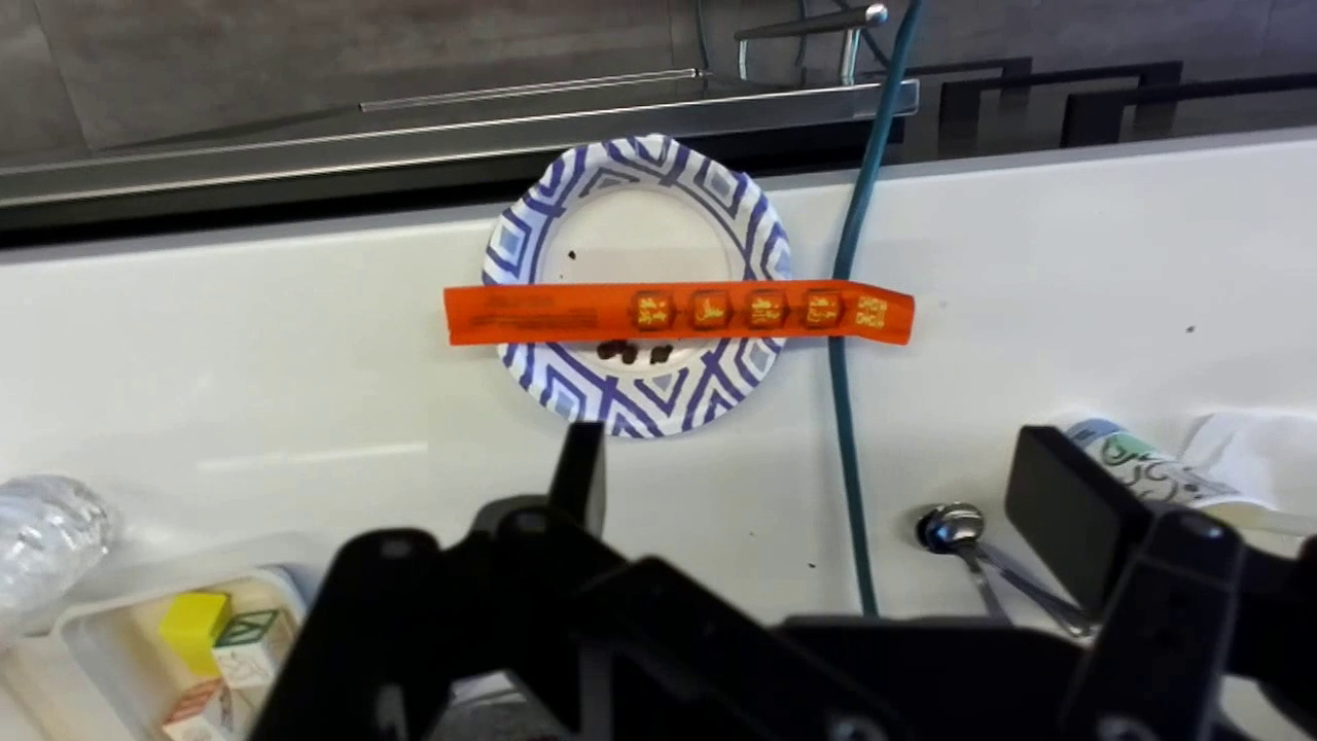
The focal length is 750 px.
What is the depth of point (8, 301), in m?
0.394
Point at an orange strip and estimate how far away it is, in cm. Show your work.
Pixel: (679, 312)
Edge pixels: (445, 313), (914, 312)
Apparent size = √((914 − 445)² + (313 − 312)²) = 469 px
Actual size ≈ 22.9 cm
Depth = focal length × actual size ÷ apparent size = 750 × 22.9 ÷ 469 = 36.6 cm
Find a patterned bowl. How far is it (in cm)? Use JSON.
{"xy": [638, 397], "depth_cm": 40.1}
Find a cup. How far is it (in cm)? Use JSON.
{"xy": [1141, 463], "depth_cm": 38.0}
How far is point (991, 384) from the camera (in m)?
0.425
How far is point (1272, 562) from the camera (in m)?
0.115
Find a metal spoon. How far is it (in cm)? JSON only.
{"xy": [954, 527], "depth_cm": 44.7}
